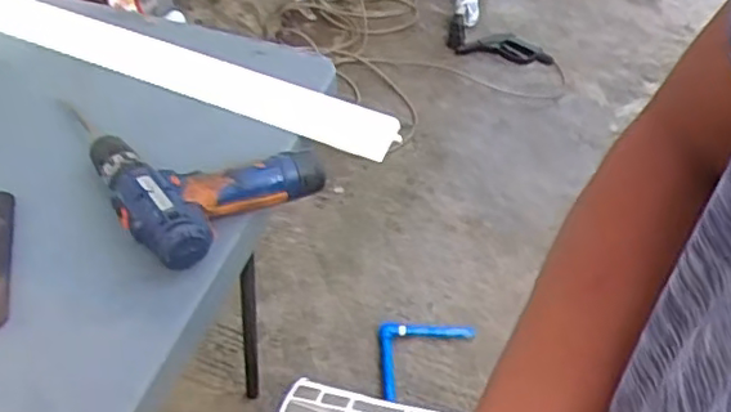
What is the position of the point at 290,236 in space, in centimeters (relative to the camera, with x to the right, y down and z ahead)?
(-17.5, 7.0, 177.3)

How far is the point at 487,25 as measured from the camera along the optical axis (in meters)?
2.557

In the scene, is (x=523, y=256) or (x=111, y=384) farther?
(x=523, y=256)

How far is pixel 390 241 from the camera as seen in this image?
182.8 cm

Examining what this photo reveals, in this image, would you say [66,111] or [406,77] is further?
[406,77]

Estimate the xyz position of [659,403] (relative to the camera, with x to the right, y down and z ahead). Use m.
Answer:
(0.092, 0.062, 0.240)

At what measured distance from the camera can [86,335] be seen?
0.652 meters

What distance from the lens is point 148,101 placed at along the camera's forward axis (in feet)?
2.945

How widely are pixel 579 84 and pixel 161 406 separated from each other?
1.656 metres

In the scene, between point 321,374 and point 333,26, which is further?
point 333,26

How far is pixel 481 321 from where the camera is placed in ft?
5.489

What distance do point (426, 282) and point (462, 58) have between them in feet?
3.134

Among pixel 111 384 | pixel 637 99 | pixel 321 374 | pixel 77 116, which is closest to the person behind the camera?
pixel 111 384

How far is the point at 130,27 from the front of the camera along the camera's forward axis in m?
0.966

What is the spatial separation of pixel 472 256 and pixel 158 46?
1.097 meters

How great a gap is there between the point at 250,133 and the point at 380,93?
55.21 inches

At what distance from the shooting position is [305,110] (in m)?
0.925

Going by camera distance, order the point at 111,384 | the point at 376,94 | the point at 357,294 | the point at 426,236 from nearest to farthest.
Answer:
the point at 111,384 < the point at 357,294 < the point at 426,236 < the point at 376,94

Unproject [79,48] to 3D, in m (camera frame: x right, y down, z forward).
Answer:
(-0.357, -0.196, 0.952)

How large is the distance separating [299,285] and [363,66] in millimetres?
876

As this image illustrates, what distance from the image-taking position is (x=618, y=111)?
2.401 meters

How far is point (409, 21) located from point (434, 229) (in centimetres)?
95.0

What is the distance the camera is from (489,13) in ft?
8.597
